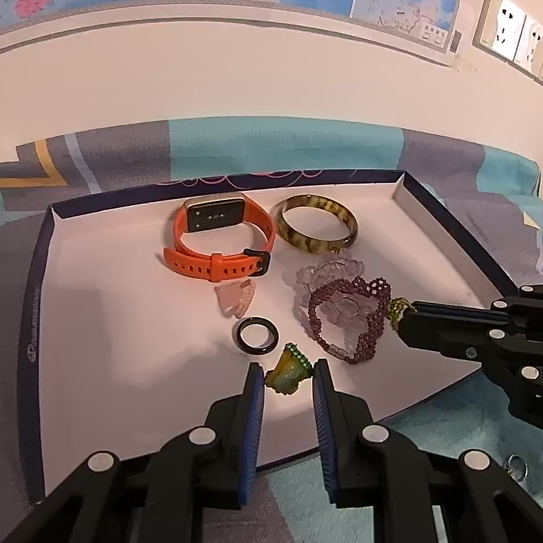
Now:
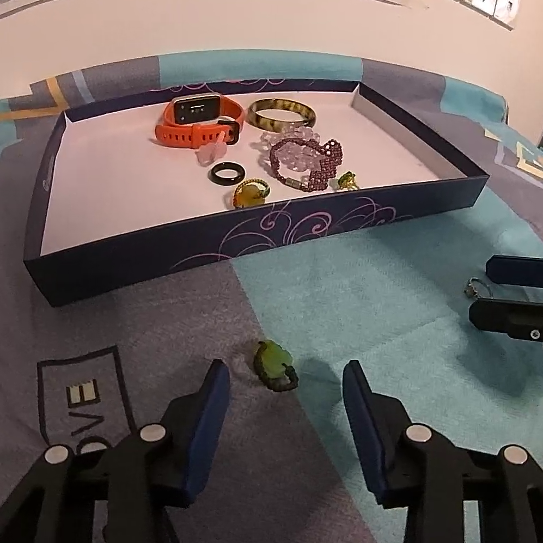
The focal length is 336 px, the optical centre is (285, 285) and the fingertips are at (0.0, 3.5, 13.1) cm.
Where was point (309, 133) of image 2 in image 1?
[352, 265]
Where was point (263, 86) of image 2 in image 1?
[296, 180]
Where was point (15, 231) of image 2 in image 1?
[5, 402]
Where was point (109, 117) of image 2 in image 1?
[108, 214]
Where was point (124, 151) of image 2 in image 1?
[127, 275]
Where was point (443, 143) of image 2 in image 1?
[491, 264]
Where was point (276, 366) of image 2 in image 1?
out of view
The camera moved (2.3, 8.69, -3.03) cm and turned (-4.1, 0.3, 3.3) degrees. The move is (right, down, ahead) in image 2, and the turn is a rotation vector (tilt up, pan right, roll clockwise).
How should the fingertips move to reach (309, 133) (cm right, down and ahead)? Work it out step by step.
Match in image 1: (352, 265)
Lens distortion: too large to triangulate
Estimated depth ≈ 23.5 cm
Right of the camera ≈ 1.8 cm
Down from the camera ≈ -11.5 cm
From the fingertips = (right, down, depth) − fingertips = (1.8, -11.5, 23.5) − (0.0, 3.5, 13.1) = (1.8, -15.0, 10.4) cm
Between the fingers? no
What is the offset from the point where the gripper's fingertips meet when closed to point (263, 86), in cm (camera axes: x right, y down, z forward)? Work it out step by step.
Match in image 1: (296, 180)
Lens distortion: too large to triangulate
Estimated depth ≈ 27.5 cm
Right of the camera ≈ -2.0 cm
Down from the camera ≈ -18.7 cm
From the fingertips = (right, down, depth) − fingertips = (-2.0, -18.7, 27.5) − (0.0, 3.5, 13.1) = (-2.0, -22.2, 14.4) cm
Between the fingers? no
